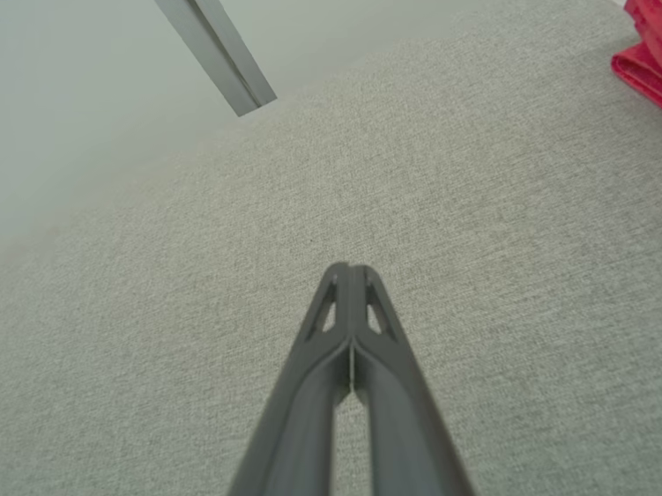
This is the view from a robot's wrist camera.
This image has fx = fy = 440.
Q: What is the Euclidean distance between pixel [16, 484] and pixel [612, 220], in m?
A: 0.301 metres
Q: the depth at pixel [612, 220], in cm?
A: 16.2 centimetres
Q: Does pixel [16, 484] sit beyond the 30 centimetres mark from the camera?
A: no
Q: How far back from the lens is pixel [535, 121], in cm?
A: 21.3 centimetres
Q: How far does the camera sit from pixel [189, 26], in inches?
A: 25.1 inches
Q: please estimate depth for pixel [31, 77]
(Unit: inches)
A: 26.4 inches
